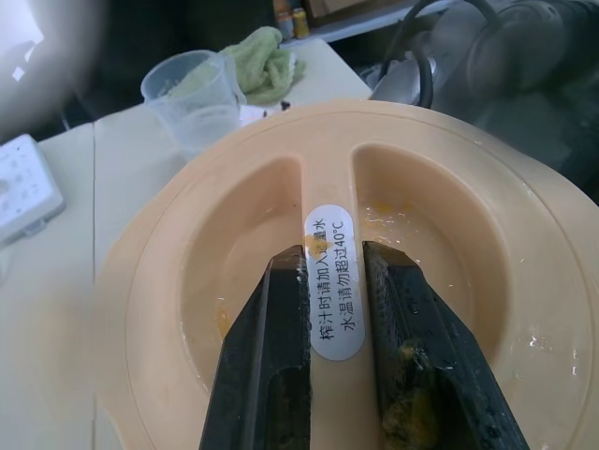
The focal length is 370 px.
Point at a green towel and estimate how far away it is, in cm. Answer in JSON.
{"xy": [269, 69], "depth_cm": 51.3}
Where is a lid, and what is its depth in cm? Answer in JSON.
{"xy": [500, 233], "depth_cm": 9.8}
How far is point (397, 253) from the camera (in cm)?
8.7
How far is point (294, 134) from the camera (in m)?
0.12
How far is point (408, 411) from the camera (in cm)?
6.1
